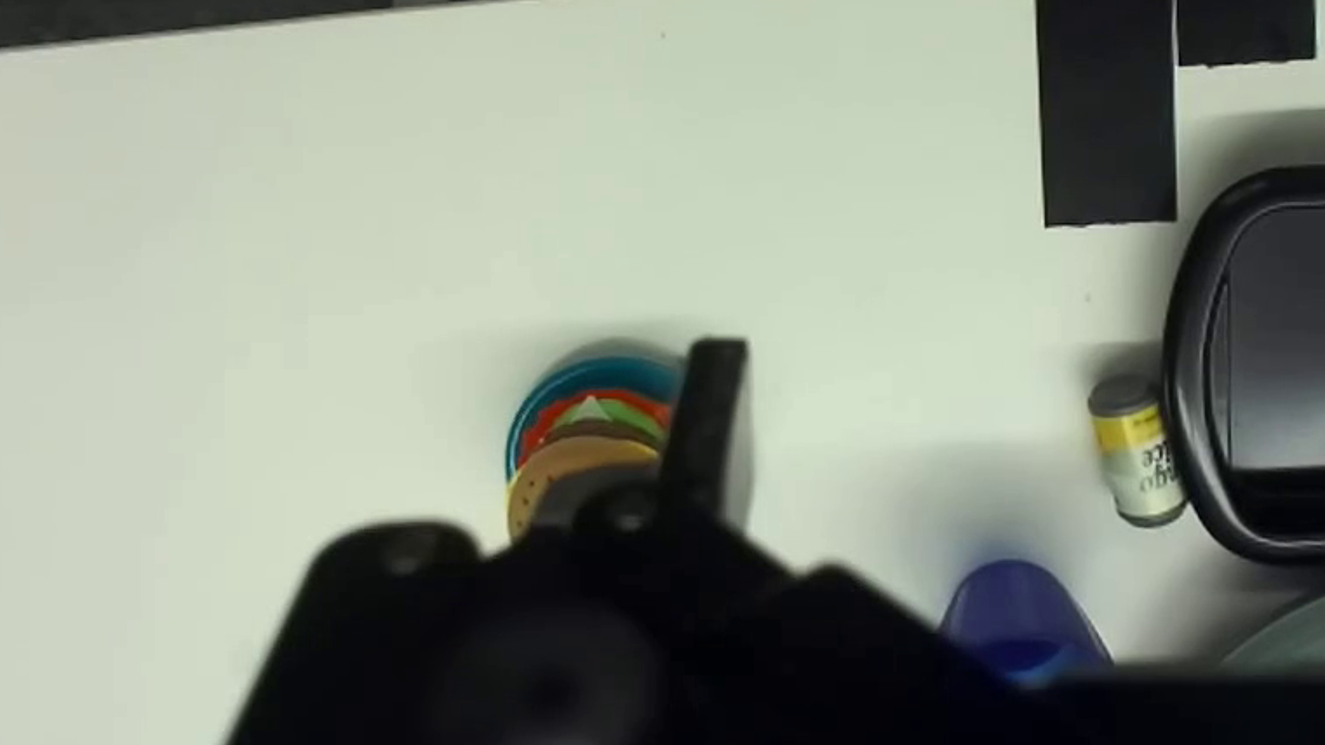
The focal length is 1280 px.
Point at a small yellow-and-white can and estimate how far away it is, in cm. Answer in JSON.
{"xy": [1139, 453], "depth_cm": 48.8}
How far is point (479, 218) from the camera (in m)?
0.52
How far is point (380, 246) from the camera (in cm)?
52.0
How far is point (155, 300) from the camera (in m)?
0.53
